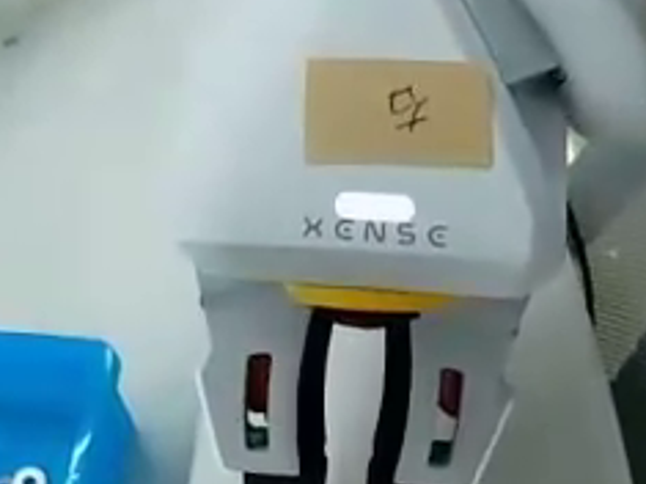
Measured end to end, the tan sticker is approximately 0.026 m.
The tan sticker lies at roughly 0.077 m from the camera.
